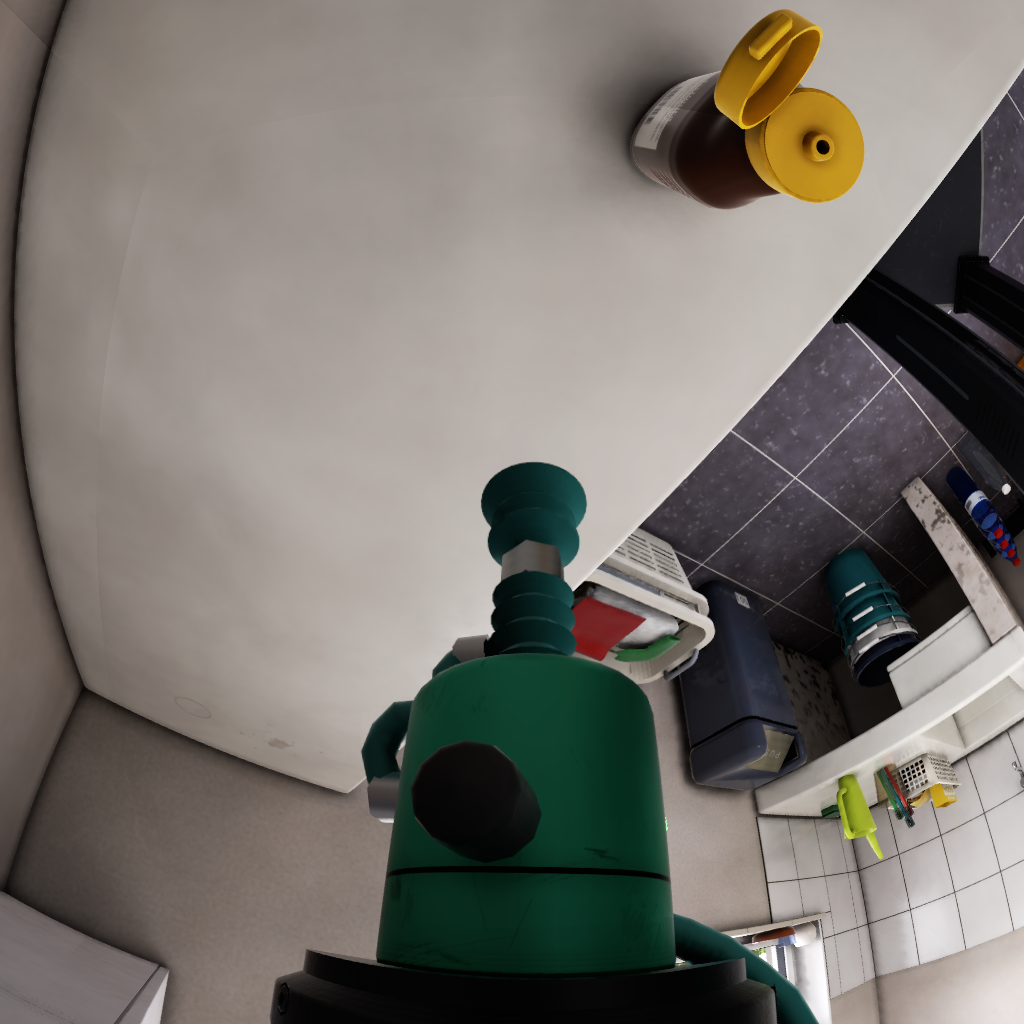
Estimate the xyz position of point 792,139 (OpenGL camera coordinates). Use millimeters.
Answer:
(83, 110, -114)

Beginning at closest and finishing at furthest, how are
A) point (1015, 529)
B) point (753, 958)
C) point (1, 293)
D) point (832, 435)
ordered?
point (753, 958) < point (1, 293) < point (832, 435) < point (1015, 529)

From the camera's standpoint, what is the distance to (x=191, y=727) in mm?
817

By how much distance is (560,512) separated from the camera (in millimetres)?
114

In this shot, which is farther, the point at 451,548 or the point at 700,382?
the point at 451,548

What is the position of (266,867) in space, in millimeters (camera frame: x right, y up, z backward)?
(-470, -680, -777)

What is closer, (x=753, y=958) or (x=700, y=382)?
(x=753, y=958)

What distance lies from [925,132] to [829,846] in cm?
229.2

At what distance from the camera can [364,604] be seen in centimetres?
52.4

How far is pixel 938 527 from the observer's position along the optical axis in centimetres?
131.7

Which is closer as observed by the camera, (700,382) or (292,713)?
(700,382)

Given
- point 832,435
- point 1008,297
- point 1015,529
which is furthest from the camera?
point 1015,529

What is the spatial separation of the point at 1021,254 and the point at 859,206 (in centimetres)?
154.2

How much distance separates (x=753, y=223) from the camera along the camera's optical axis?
0.271 m

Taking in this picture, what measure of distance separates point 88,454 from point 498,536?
20.13 inches

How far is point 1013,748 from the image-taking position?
1.181 m

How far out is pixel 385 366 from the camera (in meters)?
0.350

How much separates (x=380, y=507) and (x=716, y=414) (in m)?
0.279

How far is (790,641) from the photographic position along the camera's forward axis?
2078mm

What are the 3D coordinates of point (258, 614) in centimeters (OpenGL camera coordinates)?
(-28.9, -11.7, -54.9)

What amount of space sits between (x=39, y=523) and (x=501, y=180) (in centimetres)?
65.2

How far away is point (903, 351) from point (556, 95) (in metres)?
0.792

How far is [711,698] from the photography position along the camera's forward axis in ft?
5.044
